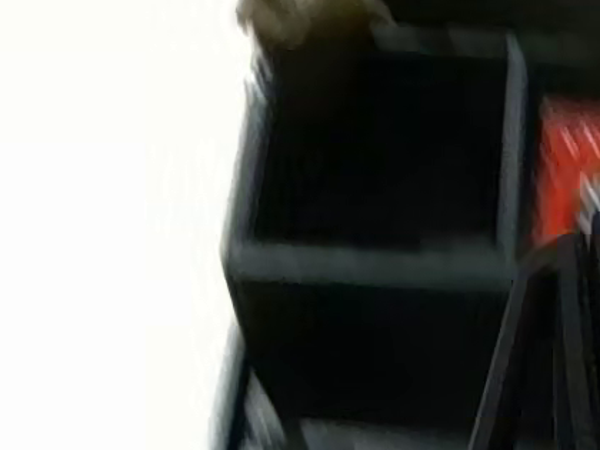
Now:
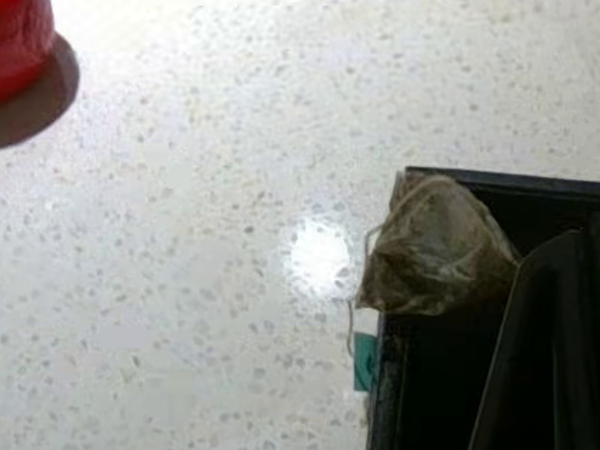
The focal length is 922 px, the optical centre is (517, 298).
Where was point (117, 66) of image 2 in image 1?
out of view
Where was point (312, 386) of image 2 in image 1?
[217, 168]
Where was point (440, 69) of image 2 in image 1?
out of view
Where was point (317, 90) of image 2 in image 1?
out of view
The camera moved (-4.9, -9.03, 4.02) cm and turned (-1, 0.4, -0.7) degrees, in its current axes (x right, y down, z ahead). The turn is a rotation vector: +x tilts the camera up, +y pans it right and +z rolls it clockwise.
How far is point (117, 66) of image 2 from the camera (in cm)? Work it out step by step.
In image 1: out of view, so can't triangulate
Estimated depth ≈ 40.0 cm
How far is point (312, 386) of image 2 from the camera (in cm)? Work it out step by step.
In image 1: (217, 168)
Lens distortion: small
Corrected for the turn = (217, 168) rotated by (1, -0.4, 0.7) degrees = (211, 148)
Disparity in y = 148 − 386 = -238 px
Pixels from centre = 148 − 298 = -150 px
Depth = (focal length × move down − pixels from centre × move ahead) / disparity = (922 × (-9.03) − (-150) × 4.02) / (-238) = (-8325.66 − (-603)) / (-238) = -7722.66 / (-238) = 32.4 cm
